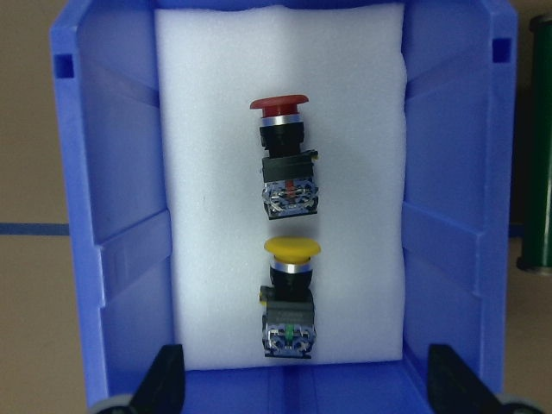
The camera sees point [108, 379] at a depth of 0.196 meters.
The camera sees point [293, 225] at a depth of 0.292 meters.
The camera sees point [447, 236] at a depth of 0.219 meters.
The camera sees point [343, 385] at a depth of 0.287 meters.
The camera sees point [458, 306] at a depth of 0.213 meters.
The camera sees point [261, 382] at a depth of 0.294 meters.
